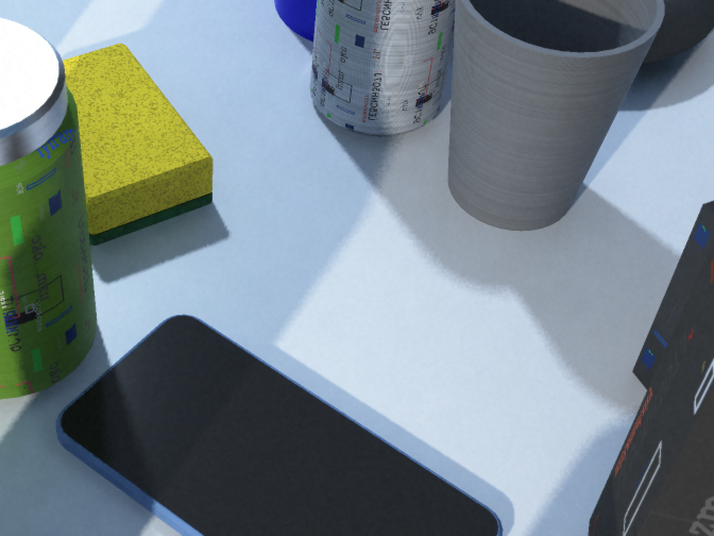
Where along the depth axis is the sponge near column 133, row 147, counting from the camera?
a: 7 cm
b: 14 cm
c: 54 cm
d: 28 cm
c
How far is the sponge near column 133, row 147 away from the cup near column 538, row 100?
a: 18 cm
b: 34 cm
a
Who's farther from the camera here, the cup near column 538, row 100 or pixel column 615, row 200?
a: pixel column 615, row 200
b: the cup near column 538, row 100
a
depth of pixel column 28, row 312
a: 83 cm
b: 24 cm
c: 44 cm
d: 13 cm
c
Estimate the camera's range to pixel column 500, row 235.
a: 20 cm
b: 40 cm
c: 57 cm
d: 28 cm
c
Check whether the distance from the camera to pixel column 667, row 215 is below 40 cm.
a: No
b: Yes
a
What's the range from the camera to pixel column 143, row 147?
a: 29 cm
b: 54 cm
b
